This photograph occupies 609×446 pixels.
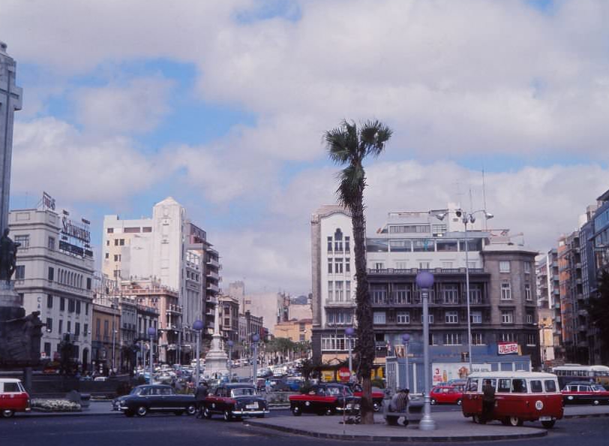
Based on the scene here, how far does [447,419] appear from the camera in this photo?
30.3m

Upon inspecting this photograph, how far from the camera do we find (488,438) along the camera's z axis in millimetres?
22333

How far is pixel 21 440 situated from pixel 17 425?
323 inches

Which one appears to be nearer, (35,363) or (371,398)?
(371,398)

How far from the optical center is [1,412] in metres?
36.7

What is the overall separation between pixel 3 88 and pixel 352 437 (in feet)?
135

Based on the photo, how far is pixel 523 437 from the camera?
22.9 meters

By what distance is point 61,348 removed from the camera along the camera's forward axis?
62.1m

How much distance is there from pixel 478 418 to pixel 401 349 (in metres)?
51.1

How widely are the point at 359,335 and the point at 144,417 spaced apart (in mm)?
13559

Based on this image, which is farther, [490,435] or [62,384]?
[62,384]

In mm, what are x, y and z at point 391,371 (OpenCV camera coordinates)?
(5212, 8831, 50146)

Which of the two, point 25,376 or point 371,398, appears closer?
point 371,398

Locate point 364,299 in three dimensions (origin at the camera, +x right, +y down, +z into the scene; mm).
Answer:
(1972, 2509, 27396)

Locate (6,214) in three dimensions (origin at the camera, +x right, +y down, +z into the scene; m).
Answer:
(-19.70, -0.57, 55.18)

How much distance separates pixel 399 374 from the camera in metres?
48.5

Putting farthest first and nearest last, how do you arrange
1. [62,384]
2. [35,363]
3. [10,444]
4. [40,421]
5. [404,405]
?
1. [62,384]
2. [35,363]
3. [40,421]
4. [404,405]
5. [10,444]

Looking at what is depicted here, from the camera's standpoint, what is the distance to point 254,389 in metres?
34.3

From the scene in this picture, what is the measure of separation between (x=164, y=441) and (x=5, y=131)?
124ft

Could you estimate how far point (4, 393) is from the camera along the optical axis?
119ft

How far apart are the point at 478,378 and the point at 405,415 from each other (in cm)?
391

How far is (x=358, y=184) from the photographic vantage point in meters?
28.6

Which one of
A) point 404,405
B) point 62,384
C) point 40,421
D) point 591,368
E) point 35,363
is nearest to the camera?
point 404,405
